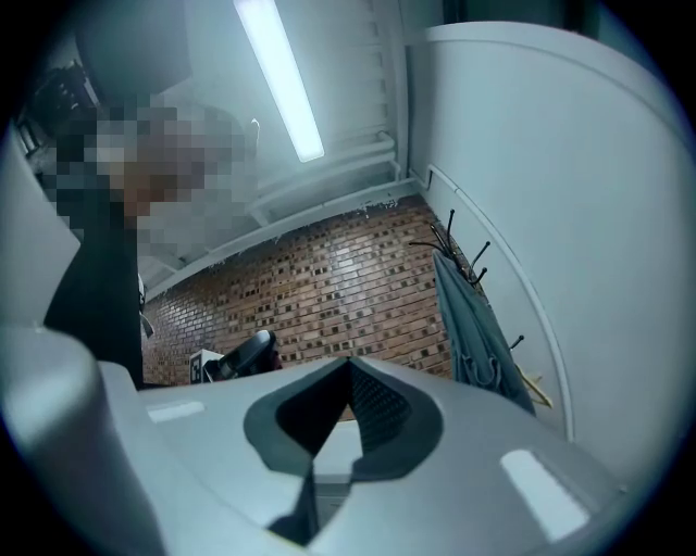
the point at (287,328) z distance from camera: 1.15 m
the point at (444,168) depth (from camera): 1.00 m
measured depth of the point at (301,287): 1.28 m
depth at the point at (249,203): 1.40 m
farther from camera (the point at (261,240) vs the point at (380,350)): the point at (261,240)
the point at (396,261) distance from lens: 1.23 m
line length the point at (301,287) to the point at (249,203): 1.02 m
